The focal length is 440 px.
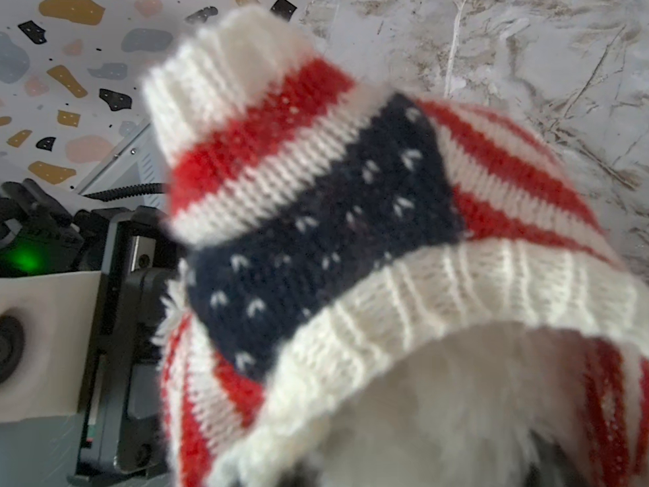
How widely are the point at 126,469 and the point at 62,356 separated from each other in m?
0.047

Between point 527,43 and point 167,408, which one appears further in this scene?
point 527,43

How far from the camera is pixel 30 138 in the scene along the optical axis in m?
0.692

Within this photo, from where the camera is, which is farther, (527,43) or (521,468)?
(527,43)

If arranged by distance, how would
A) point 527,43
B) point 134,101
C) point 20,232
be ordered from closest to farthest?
point 20,232 < point 527,43 < point 134,101

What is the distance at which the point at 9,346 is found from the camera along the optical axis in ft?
0.510

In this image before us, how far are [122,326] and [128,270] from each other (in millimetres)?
22

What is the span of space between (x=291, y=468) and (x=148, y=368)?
127 millimetres

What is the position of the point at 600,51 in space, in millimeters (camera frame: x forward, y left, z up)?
(328, -233, 152)

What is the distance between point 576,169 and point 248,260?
32.7 centimetres

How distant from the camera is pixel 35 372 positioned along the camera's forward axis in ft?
0.542

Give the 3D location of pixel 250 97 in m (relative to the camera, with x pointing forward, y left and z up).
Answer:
(0.081, 0.012, 0.024)

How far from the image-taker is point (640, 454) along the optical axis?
0.263 feet

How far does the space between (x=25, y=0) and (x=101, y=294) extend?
519 millimetres

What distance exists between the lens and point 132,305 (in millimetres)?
200

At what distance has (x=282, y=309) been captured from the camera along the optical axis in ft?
0.245

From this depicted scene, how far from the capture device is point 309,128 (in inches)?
3.11

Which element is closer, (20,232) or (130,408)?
(130,408)

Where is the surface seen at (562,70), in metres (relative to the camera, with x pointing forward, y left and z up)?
(0.345, -0.207, 0.140)

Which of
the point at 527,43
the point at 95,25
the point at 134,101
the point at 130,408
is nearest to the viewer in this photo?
the point at 130,408

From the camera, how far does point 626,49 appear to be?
0.315 metres

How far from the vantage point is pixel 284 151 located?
7.8 centimetres

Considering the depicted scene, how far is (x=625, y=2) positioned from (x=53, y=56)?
65.8cm
